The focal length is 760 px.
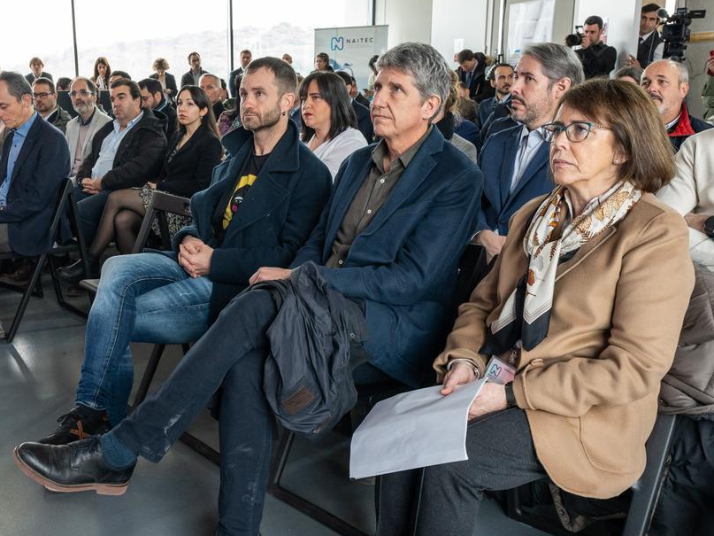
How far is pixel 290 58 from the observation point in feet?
38.0

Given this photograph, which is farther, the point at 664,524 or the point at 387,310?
the point at 387,310

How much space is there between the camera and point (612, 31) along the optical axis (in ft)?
25.0

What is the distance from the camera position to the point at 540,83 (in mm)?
2733

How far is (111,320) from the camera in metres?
2.25

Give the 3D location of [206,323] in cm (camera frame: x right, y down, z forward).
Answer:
(-48, 18, 241)

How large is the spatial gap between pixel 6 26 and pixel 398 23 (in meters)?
6.60

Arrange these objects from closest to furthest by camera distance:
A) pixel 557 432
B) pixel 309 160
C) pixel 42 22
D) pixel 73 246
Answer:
pixel 557 432
pixel 309 160
pixel 73 246
pixel 42 22

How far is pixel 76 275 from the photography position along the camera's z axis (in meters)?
4.29

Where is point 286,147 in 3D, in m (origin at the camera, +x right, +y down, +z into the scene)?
(-0.23, -0.39, 2.45)

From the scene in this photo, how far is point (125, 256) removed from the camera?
8.10 ft

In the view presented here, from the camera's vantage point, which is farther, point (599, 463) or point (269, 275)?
point (269, 275)

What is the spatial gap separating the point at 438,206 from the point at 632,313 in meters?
0.66

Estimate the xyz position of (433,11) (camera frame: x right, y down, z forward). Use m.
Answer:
(1.18, -3.98, 12.05)

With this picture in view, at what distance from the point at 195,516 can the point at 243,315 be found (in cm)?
66

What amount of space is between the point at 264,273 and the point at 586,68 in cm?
589

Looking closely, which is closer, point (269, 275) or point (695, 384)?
point (695, 384)

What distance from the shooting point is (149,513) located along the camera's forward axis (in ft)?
6.79

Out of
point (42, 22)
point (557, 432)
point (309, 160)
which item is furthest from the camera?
point (42, 22)

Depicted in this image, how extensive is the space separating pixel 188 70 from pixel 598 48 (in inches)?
277

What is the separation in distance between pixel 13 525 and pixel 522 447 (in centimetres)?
138

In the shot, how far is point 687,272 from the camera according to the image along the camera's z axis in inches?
58.4

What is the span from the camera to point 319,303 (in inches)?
68.8
